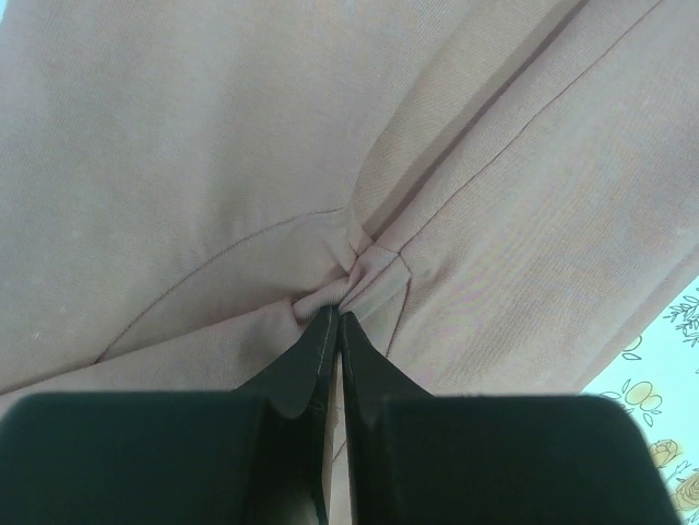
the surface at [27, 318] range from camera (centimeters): 14
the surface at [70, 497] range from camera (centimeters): 3
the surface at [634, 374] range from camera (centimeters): 18
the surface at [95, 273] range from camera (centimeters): 14
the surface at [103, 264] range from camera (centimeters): 14
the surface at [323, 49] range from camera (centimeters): 12
